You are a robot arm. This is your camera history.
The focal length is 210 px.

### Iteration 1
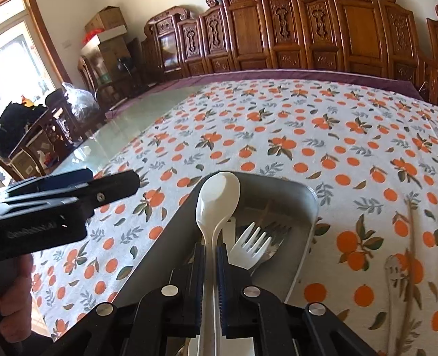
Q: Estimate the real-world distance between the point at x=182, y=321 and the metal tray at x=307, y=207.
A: 157 mm
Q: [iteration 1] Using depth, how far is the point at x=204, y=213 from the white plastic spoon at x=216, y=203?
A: 10 mm

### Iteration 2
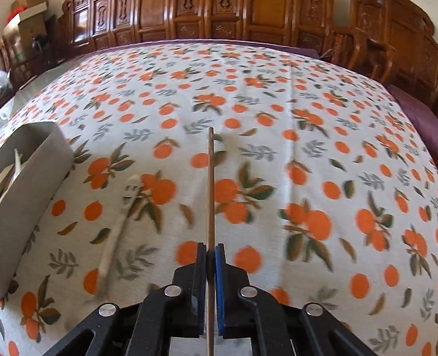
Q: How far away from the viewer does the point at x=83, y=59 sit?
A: 598 mm
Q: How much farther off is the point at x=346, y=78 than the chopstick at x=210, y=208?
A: 248 mm
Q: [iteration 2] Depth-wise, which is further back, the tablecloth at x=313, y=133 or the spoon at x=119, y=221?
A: the tablecloth

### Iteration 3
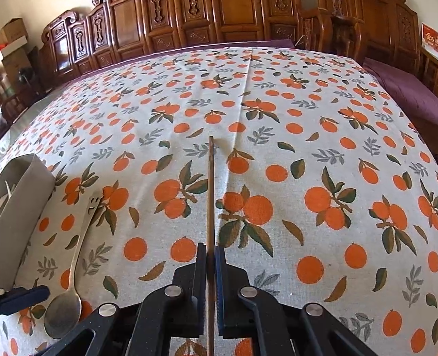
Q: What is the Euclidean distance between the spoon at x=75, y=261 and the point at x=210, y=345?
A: 145 mm
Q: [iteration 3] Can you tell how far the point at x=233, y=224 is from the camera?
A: 161 mm
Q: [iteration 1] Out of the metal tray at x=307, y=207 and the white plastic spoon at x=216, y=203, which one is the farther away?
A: the metal tray

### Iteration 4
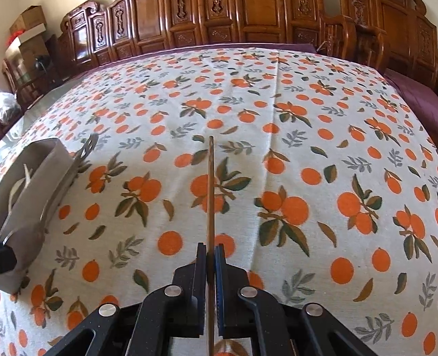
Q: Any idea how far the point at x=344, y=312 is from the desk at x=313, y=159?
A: 148 mm
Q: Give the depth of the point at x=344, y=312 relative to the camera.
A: 105 mm
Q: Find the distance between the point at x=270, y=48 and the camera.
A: 867 mm

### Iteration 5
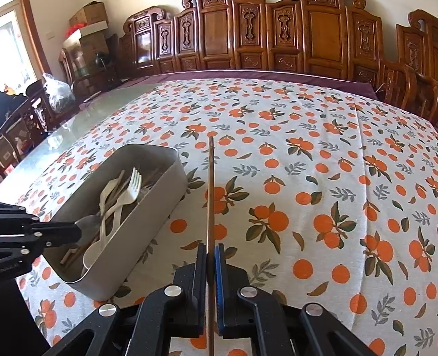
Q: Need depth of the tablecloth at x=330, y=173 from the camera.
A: 270 mm
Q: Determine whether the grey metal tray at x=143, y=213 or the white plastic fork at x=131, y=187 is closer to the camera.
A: the grey metal tray
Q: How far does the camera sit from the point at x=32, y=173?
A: 443 mm
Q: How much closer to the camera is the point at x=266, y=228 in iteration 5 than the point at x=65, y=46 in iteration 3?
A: 892 mm

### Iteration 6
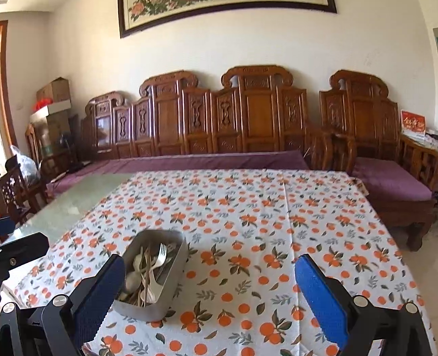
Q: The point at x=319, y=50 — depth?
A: 1220 mm
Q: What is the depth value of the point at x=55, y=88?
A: 1551 mm
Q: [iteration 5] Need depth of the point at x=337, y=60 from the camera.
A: 913 mm
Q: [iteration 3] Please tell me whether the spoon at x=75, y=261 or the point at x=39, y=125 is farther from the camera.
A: the point at x=39, y=125
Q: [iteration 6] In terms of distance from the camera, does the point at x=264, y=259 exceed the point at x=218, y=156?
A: no
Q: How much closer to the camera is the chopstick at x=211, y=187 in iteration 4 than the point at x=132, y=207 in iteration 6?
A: 513 mm
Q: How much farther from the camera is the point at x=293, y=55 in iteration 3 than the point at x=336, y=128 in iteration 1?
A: 106 mm
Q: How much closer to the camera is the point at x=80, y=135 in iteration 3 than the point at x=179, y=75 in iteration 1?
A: 1252 mm
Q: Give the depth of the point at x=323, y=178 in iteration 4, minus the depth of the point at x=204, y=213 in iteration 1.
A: 52 mm
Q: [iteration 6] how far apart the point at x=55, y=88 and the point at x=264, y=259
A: 2422 mm
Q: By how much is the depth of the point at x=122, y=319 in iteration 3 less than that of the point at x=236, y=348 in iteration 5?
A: 72 mm
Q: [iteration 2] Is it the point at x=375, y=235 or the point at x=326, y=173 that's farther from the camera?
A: the point at x=326, y=173
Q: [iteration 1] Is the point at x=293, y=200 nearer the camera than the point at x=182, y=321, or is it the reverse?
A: the point at x=182, y=321
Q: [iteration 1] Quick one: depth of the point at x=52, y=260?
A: 259 mm
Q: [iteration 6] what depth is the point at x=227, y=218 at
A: 575 mm
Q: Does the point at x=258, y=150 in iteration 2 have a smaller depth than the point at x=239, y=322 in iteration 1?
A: no
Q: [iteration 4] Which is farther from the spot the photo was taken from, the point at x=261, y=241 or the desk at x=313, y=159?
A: the desk at x=313, y=159
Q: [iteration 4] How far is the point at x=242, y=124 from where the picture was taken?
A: 253 mm
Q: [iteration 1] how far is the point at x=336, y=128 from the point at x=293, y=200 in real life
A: 216 mm
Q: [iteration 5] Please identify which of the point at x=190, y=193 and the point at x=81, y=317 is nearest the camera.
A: the point at x=81, y=317
